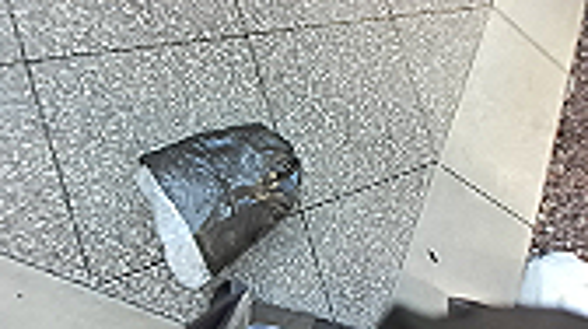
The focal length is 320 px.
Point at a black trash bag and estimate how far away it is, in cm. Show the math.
Position in the image: (225, 173)
Edges: (200, 136), (253, 242)
Span in the image = √((253 - 200)² + (242 - 136)²) = 119 px
True span ≈ 28.2 cm
Distance = focal length · true span / span in the image = 320 · 28.2 / 119 = 75.8 cm
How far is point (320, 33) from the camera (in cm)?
108.5
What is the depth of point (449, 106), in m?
1.270
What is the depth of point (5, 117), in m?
0.694
